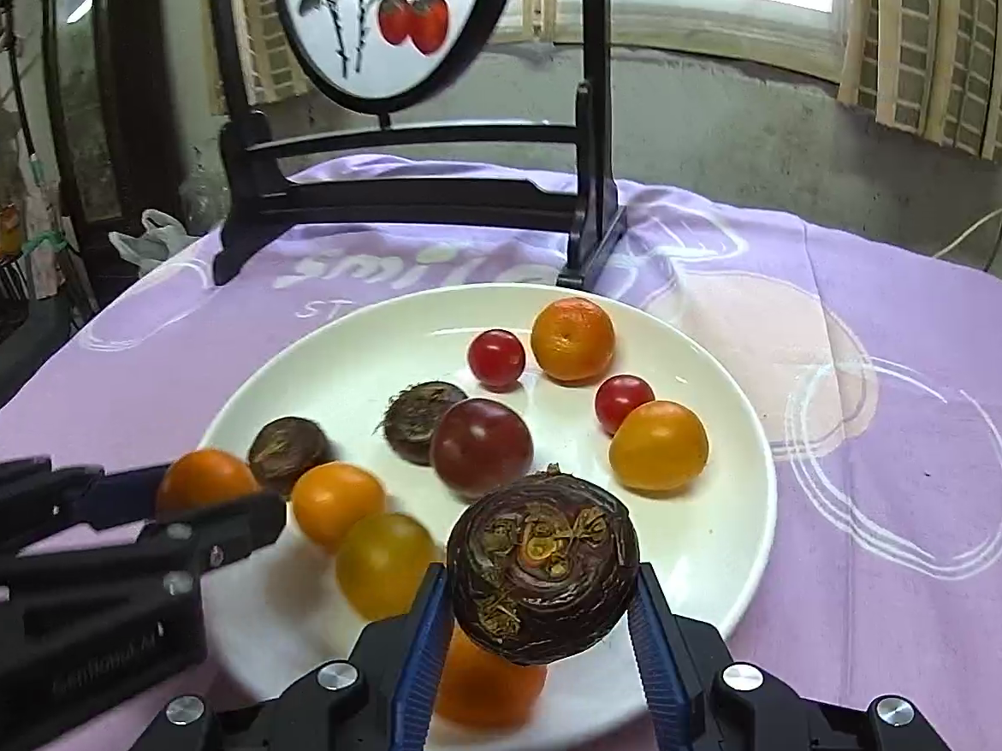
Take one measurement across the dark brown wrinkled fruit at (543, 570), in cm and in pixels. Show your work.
Physical size ≈ 4.0 cm
Endpoints: (509, 484), (576, 653)
Size in pixels = sqrt((576 - 509)^2 + (653 - 484)^2) = 182 px
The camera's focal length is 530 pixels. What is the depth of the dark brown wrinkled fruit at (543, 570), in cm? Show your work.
Distance from the camera = focal length * physical size / size in pixels = 530 * 4.0 / 182 = 11.6 cm
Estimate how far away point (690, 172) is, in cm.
86.7
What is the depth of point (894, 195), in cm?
72.5
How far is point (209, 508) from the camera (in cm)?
12.6
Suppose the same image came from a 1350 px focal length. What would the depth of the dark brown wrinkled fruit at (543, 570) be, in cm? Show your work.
Distance from the camera = focal length * physical size / size in pixels = 1350 * 4.0 / 182 = 29.7 cm
